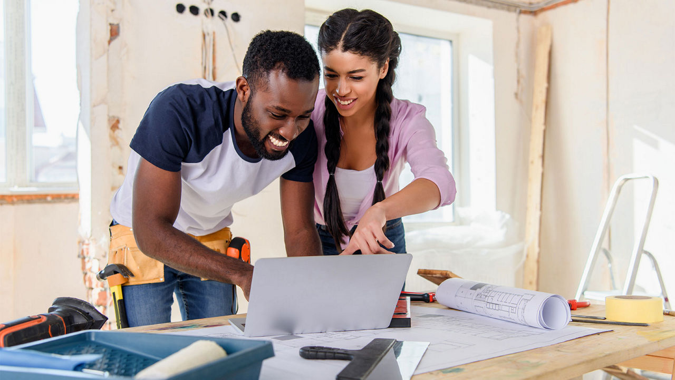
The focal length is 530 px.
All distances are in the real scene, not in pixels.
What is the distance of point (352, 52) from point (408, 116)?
0.30 meters

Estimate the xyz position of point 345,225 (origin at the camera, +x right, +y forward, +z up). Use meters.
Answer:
(0.02, 1.68, -0.11)

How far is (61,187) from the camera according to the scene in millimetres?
3109

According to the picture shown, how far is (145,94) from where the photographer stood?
2.58m

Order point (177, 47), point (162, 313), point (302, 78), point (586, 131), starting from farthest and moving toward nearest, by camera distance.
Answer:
point (586, 131), point (177, 47), point (162, 313), point (302, 78)

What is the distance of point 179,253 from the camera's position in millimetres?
1264

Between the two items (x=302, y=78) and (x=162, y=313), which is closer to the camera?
(x=302, y=78)

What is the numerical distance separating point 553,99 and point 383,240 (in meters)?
3.01

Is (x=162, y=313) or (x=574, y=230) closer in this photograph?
(x=162, y=313)

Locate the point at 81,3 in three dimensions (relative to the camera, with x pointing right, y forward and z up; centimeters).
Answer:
(-119, 247, 87)

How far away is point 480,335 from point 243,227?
1950mm

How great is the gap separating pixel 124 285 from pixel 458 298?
0.95 m

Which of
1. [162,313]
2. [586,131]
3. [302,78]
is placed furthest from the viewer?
[586,131]

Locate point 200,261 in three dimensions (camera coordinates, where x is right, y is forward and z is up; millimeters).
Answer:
(-322, 1246, -167)

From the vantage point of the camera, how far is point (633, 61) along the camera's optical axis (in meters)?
3.22

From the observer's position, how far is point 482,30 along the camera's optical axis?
3.69 m

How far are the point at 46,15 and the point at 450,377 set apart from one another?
327 cm

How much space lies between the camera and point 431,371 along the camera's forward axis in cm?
78

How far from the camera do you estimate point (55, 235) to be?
2943 millimetres

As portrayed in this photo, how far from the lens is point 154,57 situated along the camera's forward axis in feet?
8.51

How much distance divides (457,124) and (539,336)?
9.77ft

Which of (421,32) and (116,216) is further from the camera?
(421,32)

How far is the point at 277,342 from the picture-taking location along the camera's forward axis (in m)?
0.96
